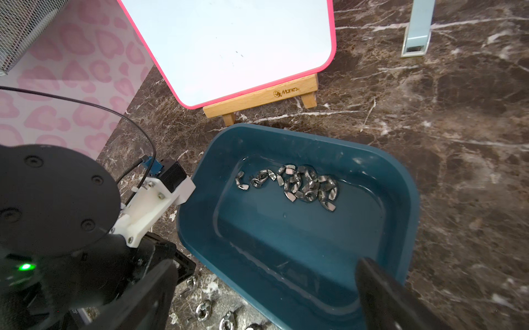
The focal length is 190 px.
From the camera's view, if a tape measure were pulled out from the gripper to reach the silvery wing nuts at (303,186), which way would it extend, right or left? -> Right.
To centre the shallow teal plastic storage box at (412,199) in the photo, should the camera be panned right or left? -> Right.
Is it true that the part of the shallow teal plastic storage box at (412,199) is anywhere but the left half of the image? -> Yes.
